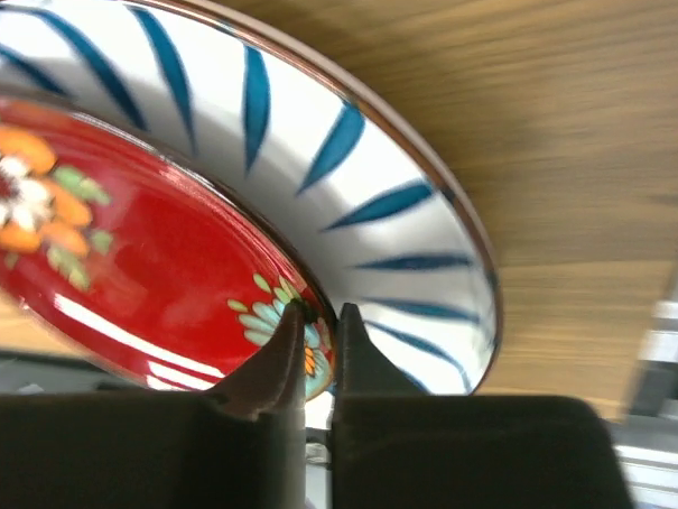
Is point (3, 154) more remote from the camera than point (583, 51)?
Yes
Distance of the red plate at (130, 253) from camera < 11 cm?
No
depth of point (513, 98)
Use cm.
~10.1 cm
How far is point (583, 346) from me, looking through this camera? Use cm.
~16.0 cm
